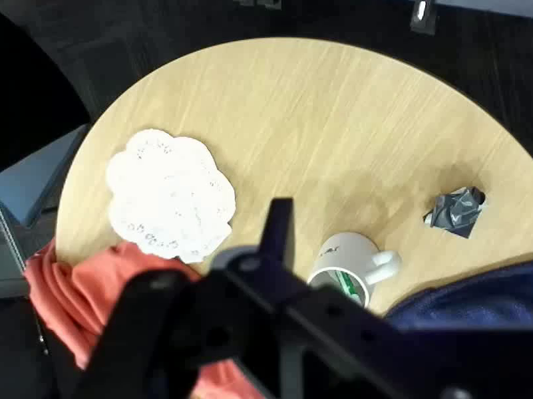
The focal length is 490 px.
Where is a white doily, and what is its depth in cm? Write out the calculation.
Pixel: (173, 191)
Edges: (106, 180), (233, 211)
Size in pixels = √((233 - 106)² + (211 - 180)²) = 131 px
Actual size ≈ 22.5 cm
Distance = focal length × actual size / size in pixels = 490 × 22.5 / 131 = 84.2 cm
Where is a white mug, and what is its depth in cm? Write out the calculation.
Pixel: (347, 255)
Edges: (319, 253), (382, 279)
Size in pixels = √((382 - 319)² + (279 - 253)²) = 68 px
Actual size ≈ 9.9 cm
Distance = focal length × actual size / size in pixels = 490 × 9.9 / 68 = 71.3 cm
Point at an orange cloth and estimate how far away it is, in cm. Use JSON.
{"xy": [76, 291], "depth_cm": 86.3}
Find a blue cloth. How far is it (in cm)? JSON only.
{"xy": [522, 296], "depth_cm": 69.8}
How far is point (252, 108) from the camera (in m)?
0.722
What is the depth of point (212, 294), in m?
0.112
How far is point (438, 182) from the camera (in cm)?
69.7
